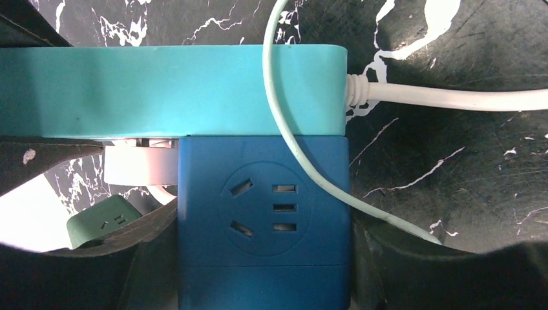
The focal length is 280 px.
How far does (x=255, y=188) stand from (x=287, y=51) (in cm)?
4.7

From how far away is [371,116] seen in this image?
13.7cm

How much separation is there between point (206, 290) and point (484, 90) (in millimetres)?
128

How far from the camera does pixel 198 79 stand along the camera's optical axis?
0.308 ft

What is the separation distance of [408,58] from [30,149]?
0.146m

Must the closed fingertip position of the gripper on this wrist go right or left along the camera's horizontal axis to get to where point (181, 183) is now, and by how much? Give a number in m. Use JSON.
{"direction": "left", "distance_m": 0.027}

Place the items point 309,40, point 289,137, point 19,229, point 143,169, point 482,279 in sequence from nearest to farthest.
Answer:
point 482,279, point 289,137, point 143,169, point 309,40, point 19,229

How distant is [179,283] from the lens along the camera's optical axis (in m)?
0.093

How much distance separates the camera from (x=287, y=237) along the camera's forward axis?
0.093m

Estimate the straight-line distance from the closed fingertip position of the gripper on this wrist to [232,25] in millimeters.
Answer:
98

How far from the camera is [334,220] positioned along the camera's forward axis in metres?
0.094

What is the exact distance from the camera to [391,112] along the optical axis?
0.131 metres

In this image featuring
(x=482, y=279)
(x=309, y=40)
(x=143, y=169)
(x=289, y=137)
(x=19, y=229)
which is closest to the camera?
(x=482, y=279)

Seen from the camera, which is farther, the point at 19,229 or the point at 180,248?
the point at 19,229

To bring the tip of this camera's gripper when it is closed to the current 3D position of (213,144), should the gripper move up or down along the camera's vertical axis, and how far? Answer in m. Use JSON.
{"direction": "up", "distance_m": 0.022}

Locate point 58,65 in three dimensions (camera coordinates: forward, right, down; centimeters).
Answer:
(9.3, -7.1, -3.1)

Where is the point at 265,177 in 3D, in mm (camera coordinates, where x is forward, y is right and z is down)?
(94, -1, 7)

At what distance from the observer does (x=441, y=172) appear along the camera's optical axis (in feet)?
0.419

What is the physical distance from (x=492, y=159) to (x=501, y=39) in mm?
47

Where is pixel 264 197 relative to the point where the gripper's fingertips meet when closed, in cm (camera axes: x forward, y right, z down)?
(-5.5, 0.1, -0.4)

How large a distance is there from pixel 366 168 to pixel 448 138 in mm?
40

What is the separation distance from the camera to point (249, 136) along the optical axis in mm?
95

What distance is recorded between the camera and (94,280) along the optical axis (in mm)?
52

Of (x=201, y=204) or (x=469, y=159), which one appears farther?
(x=469, y=159)

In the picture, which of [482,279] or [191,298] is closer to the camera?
[482,279]

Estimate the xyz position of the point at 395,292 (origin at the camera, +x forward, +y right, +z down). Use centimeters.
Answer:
(6.3, 2.9, 3.0)

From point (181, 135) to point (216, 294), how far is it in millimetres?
54
